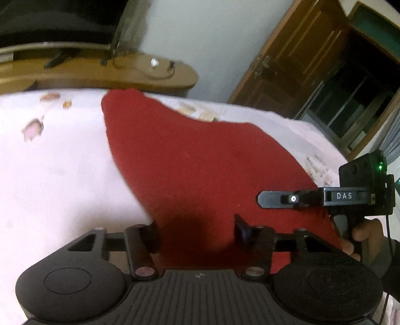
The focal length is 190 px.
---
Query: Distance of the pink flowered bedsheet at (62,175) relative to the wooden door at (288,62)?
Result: 154.4 cm
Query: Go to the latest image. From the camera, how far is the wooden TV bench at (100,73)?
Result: 48.7 cm
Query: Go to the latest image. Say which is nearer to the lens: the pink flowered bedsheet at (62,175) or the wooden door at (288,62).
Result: the pink flowered bedsheet
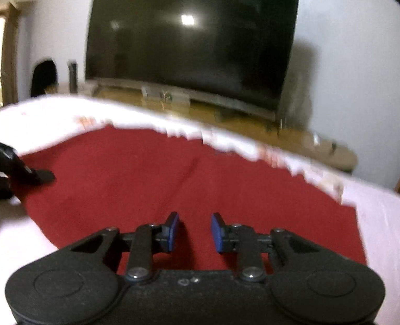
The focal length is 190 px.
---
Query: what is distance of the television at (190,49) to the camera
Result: 76.9 cm
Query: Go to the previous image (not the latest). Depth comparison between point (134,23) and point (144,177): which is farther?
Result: point (134,23)
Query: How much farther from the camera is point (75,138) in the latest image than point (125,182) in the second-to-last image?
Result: 6.9 cm
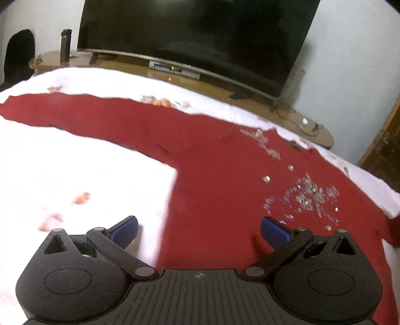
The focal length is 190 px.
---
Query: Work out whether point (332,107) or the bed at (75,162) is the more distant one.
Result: point (332,107)
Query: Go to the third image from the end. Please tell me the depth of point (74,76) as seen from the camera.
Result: 41.4 cm
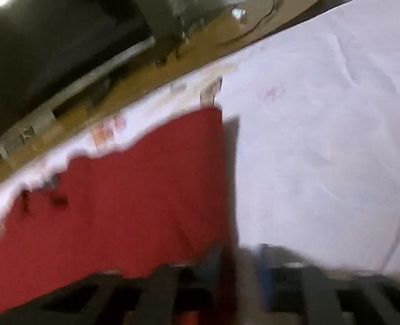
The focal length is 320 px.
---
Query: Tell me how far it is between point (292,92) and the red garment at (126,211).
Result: 16.0 cm
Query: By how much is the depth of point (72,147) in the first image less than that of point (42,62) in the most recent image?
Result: 62.5 cm
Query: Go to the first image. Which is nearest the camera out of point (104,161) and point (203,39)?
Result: point (104,161)
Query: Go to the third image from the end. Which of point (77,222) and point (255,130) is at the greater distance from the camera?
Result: point (255,130)
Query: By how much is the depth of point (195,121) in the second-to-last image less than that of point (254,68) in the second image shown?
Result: 37.7 cm
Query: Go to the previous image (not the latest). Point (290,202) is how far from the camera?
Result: 26.5 cm
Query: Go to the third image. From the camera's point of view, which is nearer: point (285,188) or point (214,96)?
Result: point (285,188)
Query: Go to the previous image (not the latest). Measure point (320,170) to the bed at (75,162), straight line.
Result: 46.2 cm
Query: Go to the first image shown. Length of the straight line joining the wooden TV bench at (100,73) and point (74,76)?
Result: 9.6 cm
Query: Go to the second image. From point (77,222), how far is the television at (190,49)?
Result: 84.9 cm
